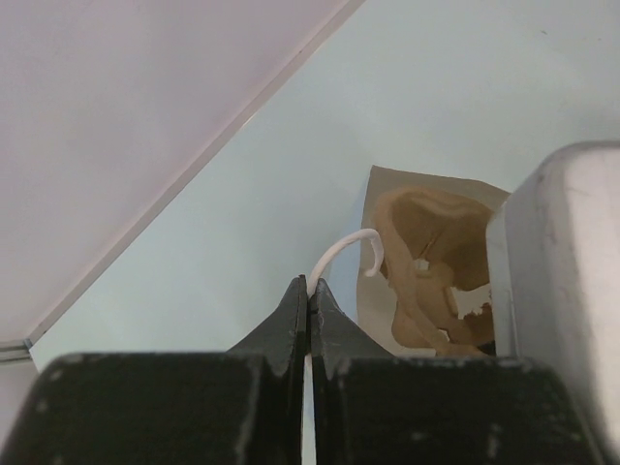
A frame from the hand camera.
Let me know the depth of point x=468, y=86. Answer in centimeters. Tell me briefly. Roughly 50.0 centimeters.
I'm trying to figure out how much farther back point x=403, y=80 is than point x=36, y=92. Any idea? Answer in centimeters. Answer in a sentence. I'd say 12.9 centimeters.
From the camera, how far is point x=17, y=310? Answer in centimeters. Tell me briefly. Roughly 61.6 centimeters from the viewpoint.
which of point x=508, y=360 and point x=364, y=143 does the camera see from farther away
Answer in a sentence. That's point x=364, y=143.
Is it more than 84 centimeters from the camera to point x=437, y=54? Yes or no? No.
